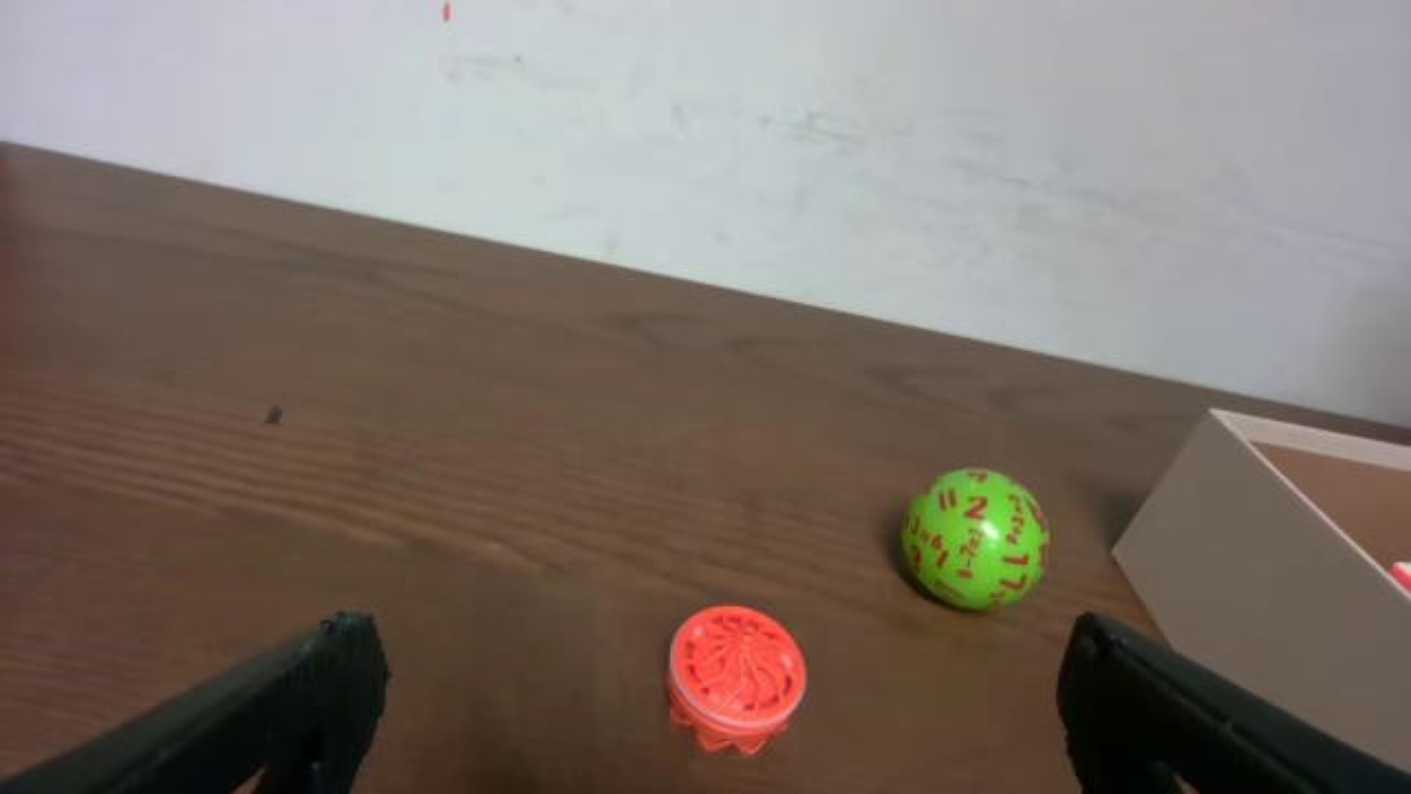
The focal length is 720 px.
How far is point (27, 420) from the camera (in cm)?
32.4
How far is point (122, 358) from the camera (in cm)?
37.4
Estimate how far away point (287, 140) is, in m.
0.538
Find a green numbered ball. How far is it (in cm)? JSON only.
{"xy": [977, 526], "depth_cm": 31.6}
